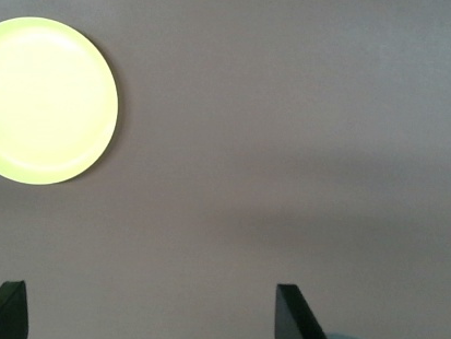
Before approaching the yellow plate located at (34, 100), how far must I move horizontally and vertically to be lined up? Measure in mm. Answer in a sentence.

Aligning the claw with the yellow plate located at (34, 100) in the gripper's own frame takes 156 mm left and 69 mm up.

How far ahead of the fingertips, along the approach axis, is the yellow plate located at (34, 100)? Measure in mm. Answer in a sentence.

Ignoring sideways offset, the yellow plate located at (34, 100) is ahead of the fingertips along the gripper's axis by 326 mm.

